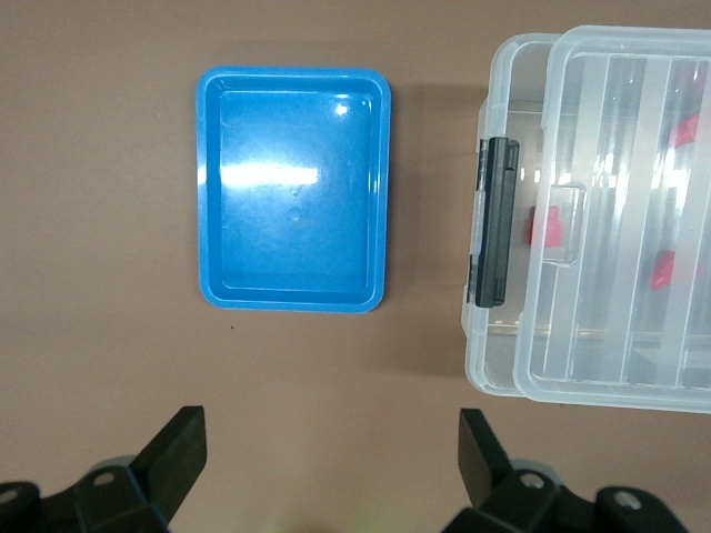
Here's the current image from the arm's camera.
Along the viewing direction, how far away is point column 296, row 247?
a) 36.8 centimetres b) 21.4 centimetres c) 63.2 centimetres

c

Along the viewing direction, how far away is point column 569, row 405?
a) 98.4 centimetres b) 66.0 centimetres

b

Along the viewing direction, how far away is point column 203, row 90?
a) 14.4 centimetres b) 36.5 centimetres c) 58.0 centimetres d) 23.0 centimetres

c

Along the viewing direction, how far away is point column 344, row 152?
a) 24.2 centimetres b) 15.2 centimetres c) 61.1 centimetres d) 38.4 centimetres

c

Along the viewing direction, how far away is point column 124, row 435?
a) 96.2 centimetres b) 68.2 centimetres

b

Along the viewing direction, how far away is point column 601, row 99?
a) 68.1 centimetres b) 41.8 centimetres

b

